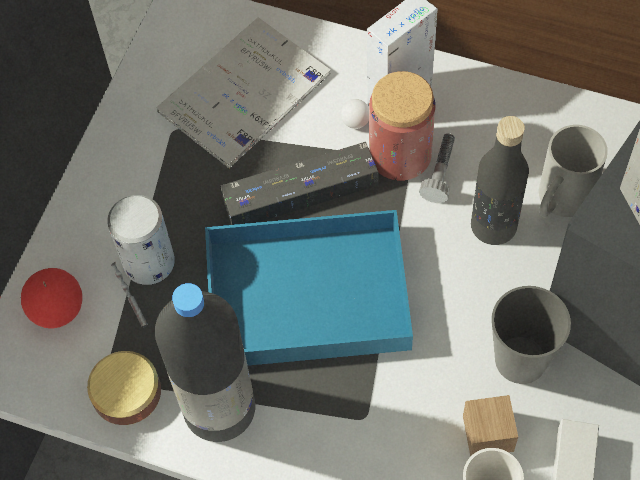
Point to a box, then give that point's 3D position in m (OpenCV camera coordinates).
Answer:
[300, 185], at (-0.025, -0.070, 1.679)

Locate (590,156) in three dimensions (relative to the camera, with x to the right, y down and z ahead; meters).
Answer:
(0.344, -0.106, 1.665)

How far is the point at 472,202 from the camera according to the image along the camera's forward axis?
5.585 feet

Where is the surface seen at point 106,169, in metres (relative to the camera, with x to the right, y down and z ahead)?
(-0.284, -0.094, 1.745)

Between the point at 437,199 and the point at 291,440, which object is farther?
the point at 437,199

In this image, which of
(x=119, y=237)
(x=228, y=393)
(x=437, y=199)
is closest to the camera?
(x=228, y=393)

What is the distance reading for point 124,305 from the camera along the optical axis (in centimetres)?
164.9

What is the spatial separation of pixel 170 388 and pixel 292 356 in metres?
0.15

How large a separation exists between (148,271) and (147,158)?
0.20 metres

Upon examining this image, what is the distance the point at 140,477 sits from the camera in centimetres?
236.5

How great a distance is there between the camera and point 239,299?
164.4 centimetres

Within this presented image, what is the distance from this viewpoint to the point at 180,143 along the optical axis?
1758mm

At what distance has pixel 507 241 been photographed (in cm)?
167.3

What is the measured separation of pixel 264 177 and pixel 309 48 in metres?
0.24

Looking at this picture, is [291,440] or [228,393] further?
[291,440]

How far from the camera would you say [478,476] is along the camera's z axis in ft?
4.89

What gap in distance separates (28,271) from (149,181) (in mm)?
197

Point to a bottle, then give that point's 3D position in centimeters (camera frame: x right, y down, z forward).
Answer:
(500, 185), at (21.3, -6.4, 154.5)

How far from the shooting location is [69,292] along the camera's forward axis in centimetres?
159.6
